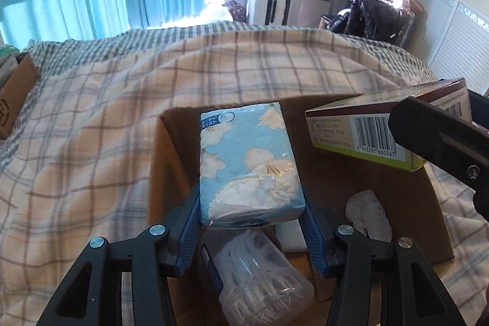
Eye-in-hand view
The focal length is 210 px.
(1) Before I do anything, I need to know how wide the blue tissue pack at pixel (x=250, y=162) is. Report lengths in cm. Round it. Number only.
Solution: 5
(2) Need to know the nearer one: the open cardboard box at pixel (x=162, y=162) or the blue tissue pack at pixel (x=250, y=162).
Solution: blue tissue pack
